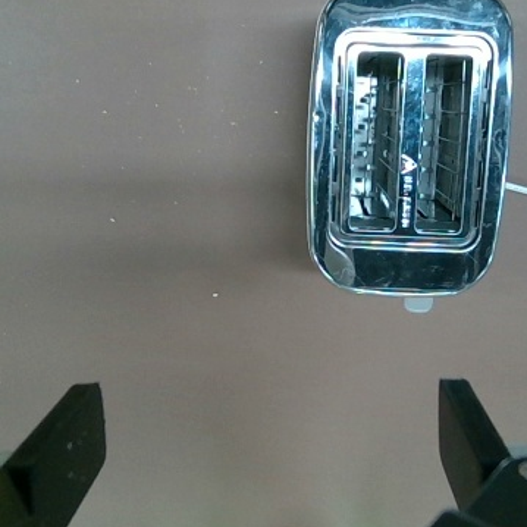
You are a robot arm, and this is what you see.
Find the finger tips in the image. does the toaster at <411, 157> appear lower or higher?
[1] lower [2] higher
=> 2
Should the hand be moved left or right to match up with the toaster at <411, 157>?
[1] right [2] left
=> 1
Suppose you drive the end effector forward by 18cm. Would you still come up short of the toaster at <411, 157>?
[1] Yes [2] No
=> 1
